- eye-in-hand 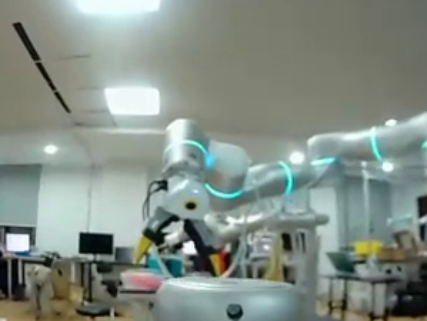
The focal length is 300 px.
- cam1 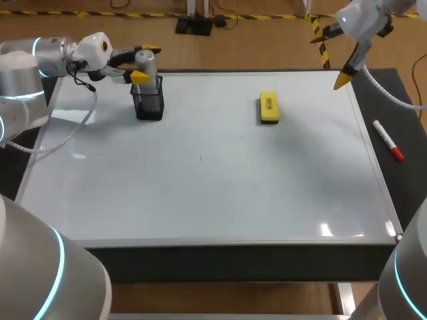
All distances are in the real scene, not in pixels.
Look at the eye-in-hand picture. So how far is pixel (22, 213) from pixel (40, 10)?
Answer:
roughly 3.75 m
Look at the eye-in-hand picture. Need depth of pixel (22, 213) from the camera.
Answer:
roughly 4.34 m
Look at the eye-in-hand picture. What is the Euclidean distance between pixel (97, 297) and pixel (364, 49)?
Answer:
roughly 4.56 m
